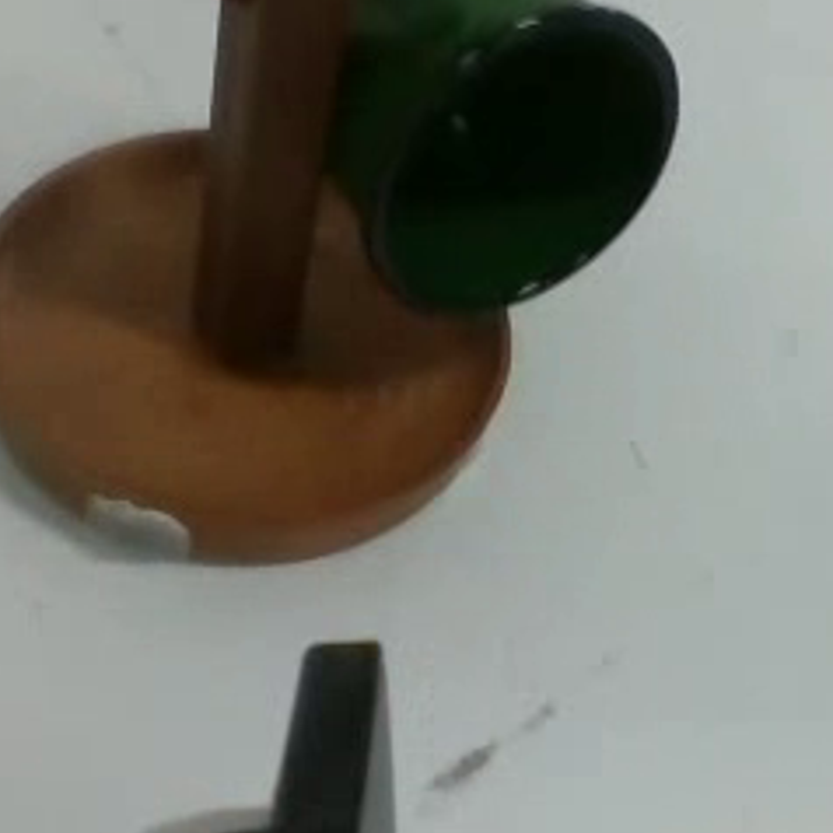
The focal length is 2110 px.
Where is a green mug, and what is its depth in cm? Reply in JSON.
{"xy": [509, 106], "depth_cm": 51.2}
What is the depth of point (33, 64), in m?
0.65
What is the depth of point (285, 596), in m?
0.54
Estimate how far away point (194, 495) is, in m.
0.53
